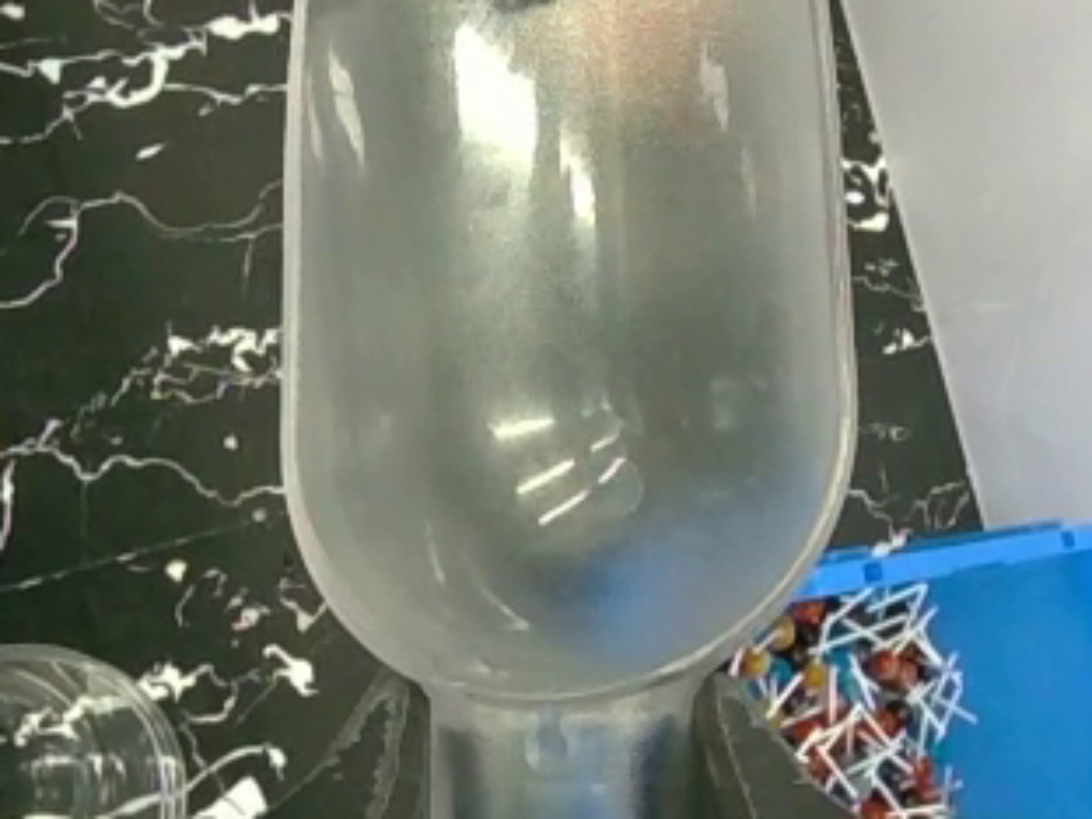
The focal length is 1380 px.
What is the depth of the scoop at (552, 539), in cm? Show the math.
Real size ~ 5.3 cm
Edges: (299, 539), (824, 539)
Size in pixels = 824 - 299 = 525 px
Depth = focal length * real size / size in pixels = 1380 * 5.3 / 525 = 13.9 cm
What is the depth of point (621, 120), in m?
0.145
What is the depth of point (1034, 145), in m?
0.670
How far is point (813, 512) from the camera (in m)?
0.139
